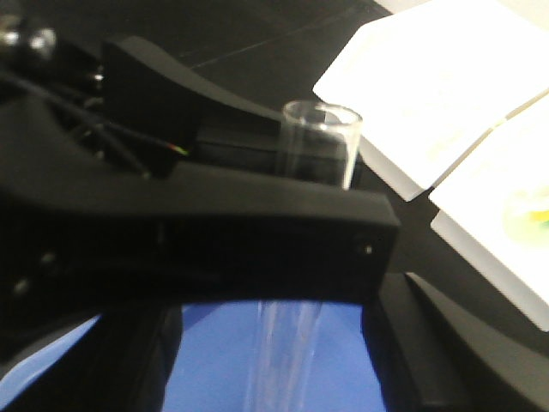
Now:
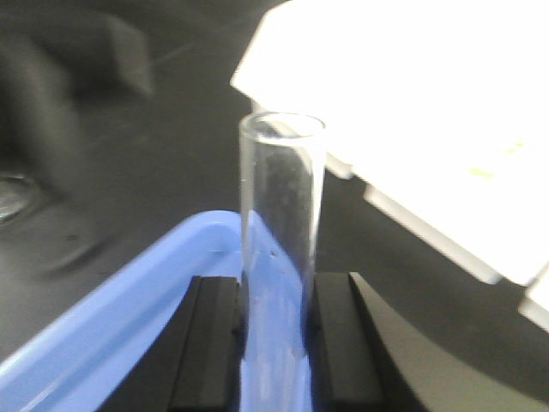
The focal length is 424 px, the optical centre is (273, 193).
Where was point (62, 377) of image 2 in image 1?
hidden
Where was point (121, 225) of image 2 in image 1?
hidden
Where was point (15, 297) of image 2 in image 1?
hidden
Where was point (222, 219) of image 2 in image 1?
hidden
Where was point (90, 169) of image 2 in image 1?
hidden
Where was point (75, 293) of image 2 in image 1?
hidden
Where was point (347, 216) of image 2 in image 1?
[406, 237]
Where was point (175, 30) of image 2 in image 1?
[252, 26]
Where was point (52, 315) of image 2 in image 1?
hidden
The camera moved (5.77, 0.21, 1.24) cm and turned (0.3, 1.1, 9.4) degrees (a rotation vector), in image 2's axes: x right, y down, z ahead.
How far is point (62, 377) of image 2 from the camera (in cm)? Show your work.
In image 1: hidden, so can't triangulate
Depth: about 30.2 cm
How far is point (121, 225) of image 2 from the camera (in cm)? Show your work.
In image 1: hidden, so can't triangulate
Depth: about 40.0 cm
